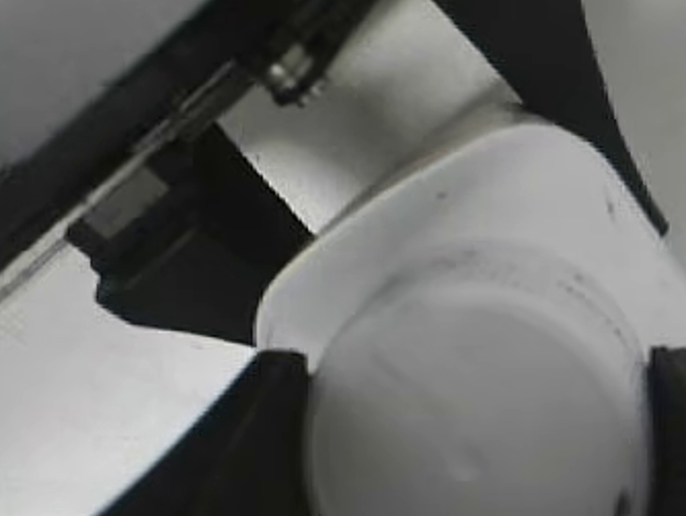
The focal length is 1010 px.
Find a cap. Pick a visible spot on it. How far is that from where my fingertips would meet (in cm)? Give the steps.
Where the fingertips would meet: pixel (481, 425), depth: about 12.1 cm
Cap: pixel (471, 467), depth: about 10.2 cm
Ahead = object depth - fingertip depth = 10.2 - 12.1 = -1.9 cm
Right of the fingertips: about -0.1 cm
Down from the fingertips: about 0.0 cm
Total distance = sqrt(ahead^2 + right^2 + down^2) = sqrt((-1.9)^2 + (-0.1)^2 + 0.0^2) = 1.9 cm
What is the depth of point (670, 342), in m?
0.121
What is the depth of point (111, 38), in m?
0.072
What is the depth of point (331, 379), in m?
0.103
